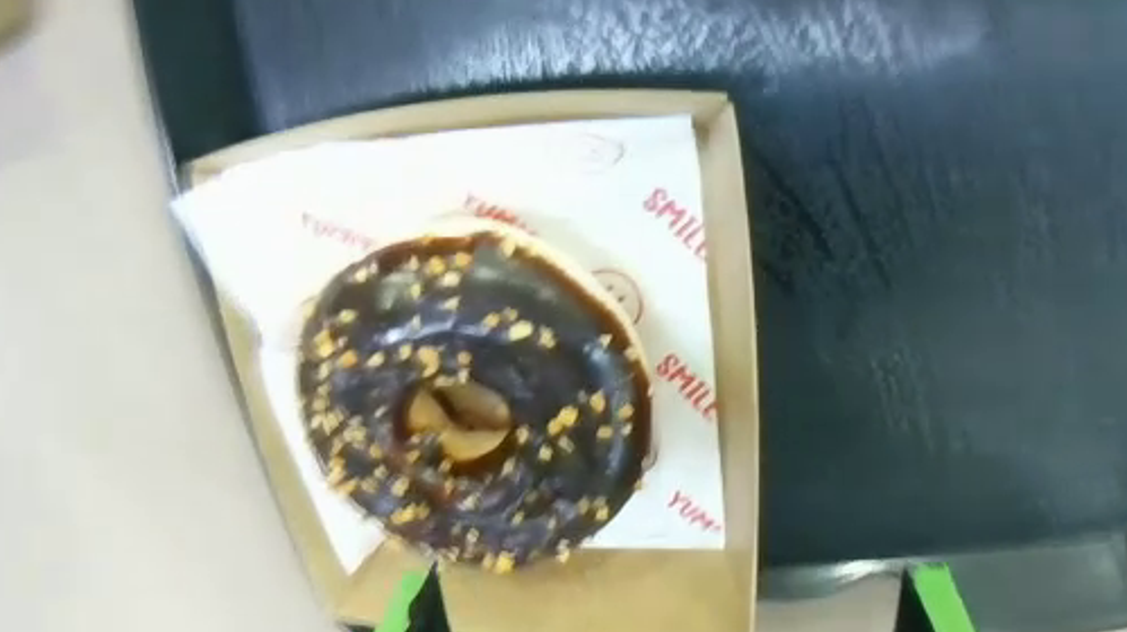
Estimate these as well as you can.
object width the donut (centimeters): 8.9
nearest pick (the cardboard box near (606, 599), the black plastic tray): black plastic tray
